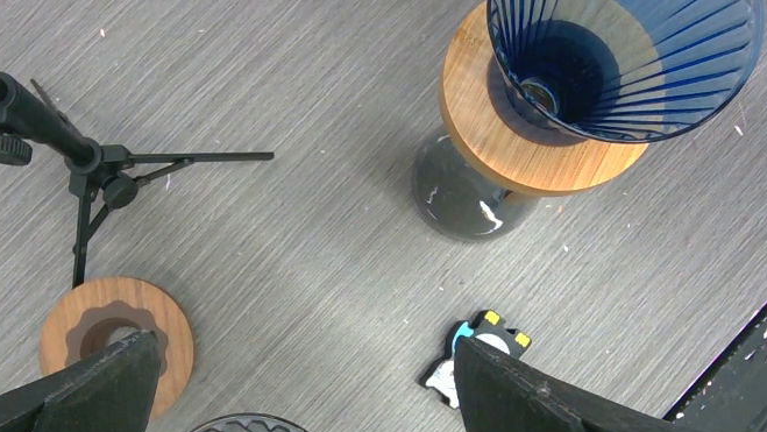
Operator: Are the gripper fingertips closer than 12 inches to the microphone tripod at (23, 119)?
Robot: yes
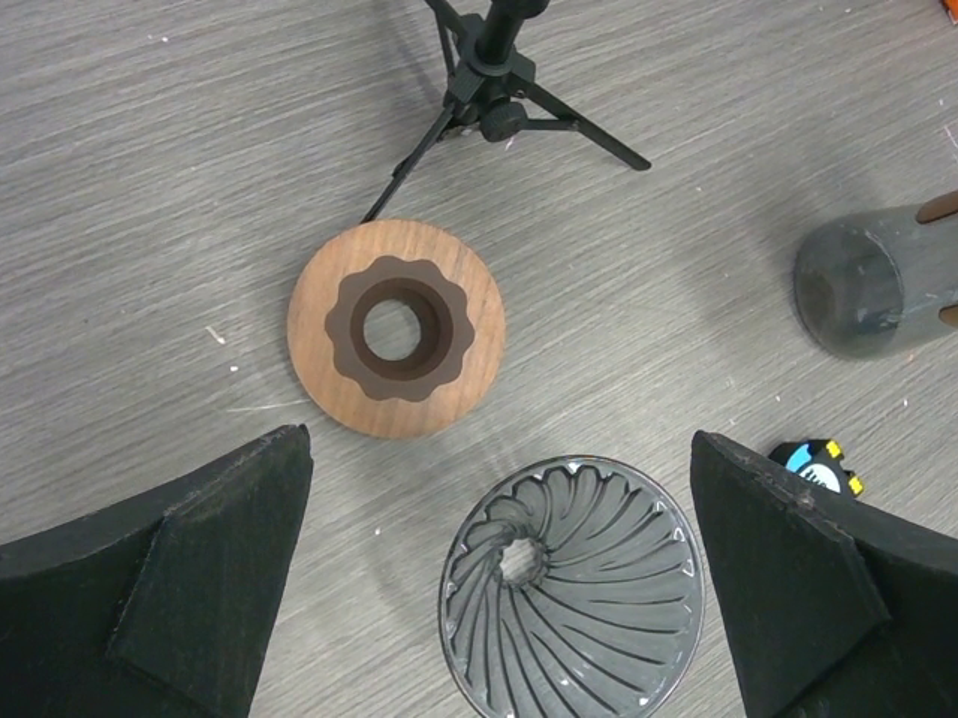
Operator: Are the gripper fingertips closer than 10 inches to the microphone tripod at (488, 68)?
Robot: yes
